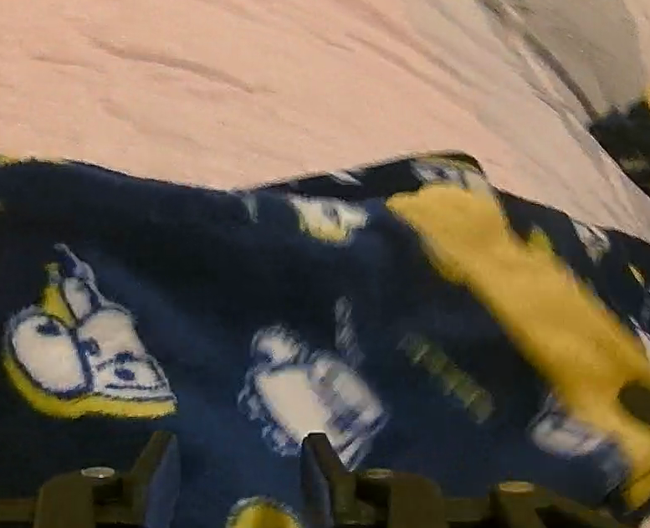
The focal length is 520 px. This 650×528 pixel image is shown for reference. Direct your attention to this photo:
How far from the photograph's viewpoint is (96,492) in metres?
0.086

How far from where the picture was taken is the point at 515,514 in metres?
0.082

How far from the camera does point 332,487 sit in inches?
3.99

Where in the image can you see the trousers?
(225, 338)

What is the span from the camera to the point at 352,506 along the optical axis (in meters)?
0.094
